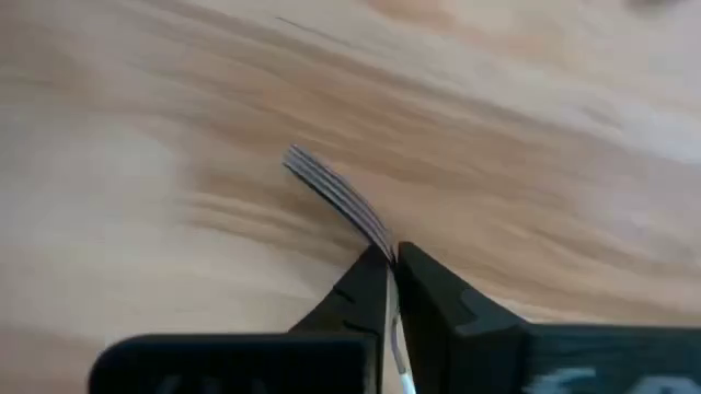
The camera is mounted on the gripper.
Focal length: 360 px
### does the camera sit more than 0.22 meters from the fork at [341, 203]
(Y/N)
N

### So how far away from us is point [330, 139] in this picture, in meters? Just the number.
0.104

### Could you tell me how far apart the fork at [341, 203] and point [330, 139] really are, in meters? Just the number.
0.020

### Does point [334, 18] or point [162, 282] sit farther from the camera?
point [162, 282]

